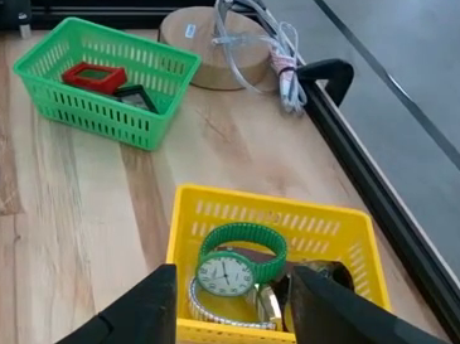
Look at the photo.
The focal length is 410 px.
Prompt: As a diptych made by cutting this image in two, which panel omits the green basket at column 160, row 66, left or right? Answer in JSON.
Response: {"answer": "right"}

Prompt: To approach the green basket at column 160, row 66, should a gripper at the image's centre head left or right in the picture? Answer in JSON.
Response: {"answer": "left"}

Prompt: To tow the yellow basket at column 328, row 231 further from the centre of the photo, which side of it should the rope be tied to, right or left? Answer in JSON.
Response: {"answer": "right"}

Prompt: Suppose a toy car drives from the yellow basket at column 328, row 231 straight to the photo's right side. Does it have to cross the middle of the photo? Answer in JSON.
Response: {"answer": "no"}

